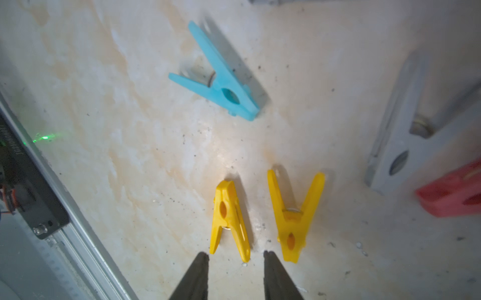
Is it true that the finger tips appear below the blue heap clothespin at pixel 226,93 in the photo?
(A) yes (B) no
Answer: A
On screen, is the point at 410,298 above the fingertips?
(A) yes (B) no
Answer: B
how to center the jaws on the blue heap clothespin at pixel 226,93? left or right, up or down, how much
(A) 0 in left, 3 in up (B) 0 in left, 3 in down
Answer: A
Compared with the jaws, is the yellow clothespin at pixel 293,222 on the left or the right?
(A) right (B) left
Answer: A
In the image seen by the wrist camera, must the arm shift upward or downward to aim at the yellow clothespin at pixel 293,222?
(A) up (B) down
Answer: A
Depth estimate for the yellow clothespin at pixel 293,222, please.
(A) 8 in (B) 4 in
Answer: B
